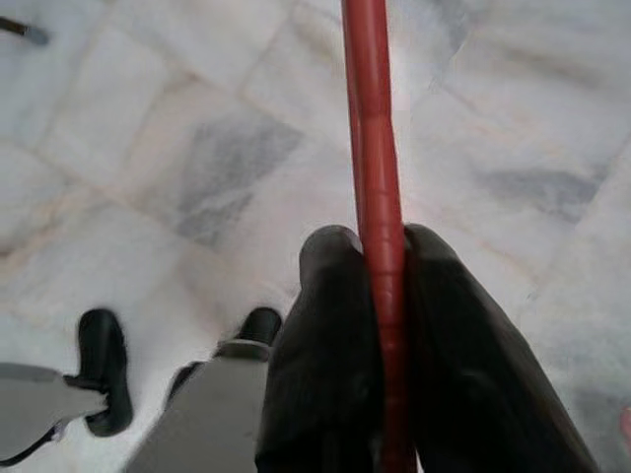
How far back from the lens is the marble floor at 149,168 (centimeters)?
65.5 centimeters
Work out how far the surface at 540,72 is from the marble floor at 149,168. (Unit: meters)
0.677 meters
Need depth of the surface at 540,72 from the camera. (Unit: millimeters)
672 millimeters
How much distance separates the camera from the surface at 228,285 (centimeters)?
64.2 centimeters
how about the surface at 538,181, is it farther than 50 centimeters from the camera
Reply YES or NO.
YES
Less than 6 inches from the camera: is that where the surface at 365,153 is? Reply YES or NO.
YES
